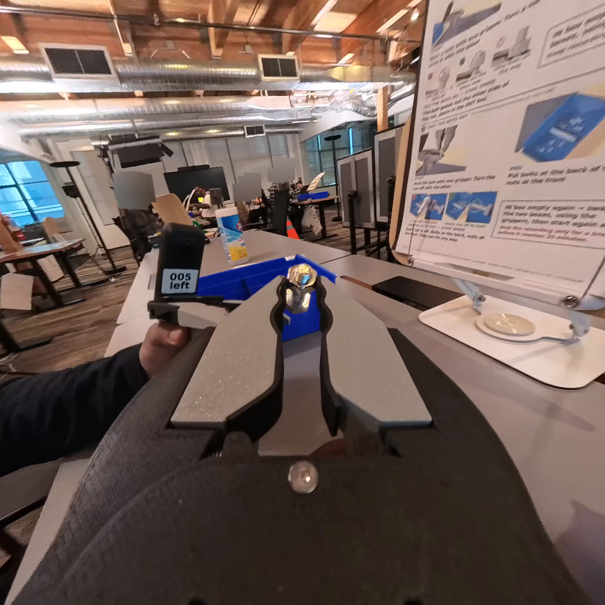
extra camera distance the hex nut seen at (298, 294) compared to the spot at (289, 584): 11.2 cm
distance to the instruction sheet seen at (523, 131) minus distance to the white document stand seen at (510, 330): -11.8 cm
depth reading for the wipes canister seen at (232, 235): 97.5 cm
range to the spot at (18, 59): 290.7 cm
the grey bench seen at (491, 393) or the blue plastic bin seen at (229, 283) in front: the grey bench
